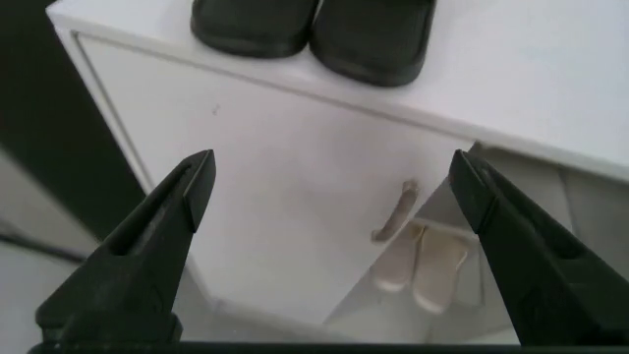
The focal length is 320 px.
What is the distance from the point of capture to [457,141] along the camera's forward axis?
0.23m

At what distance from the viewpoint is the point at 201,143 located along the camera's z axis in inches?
11.48

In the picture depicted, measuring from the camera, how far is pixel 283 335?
0.86 meters

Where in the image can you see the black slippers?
[317,26]

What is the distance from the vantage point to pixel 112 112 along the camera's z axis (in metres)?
0.29

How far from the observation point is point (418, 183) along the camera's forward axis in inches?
10.83

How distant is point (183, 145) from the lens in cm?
30.4
